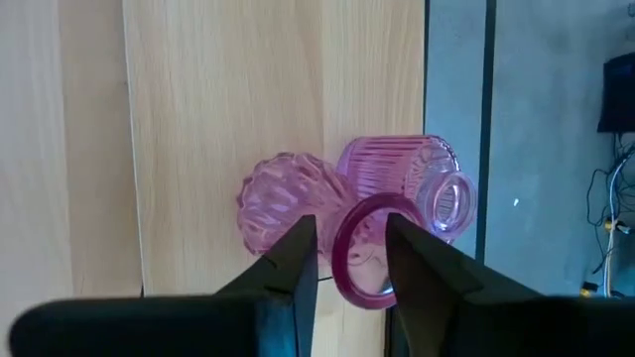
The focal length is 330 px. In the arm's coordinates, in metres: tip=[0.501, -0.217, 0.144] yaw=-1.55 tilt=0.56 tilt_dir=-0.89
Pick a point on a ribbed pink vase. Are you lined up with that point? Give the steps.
Ribbed pink vase: at (412, 178)
Going straight down, the gripper lands at: (263, 205)
Gap right in the picture ≈ 0.056 m
Gap up in the picture ≈ 0.017 m
Picture right, in the arm's axes = (cos(yaw), sin(yaw)) = (cos(-1.55), sin(-1.55)) = (0.021, -1.000)
Picture up, in the arm's axes = (-sin(yaw), cos(yaw)) = (1.000, 0.021)
Move = gap right × picture right + gap up × picture up = 0.056 × (0.021, -1.000) + 0.017 × (1.000, 0.021) = (0.018, -0.056) m
Target = tip + move = (0.501, -0.217) + (0.018, -0.056) = (0.519, -0.273) m
Distance to move = √(0.018² + (-0.056)²) = 0.059 m
Lined up (within 0.02 m)? 0.059 ≥ 0.02, so no
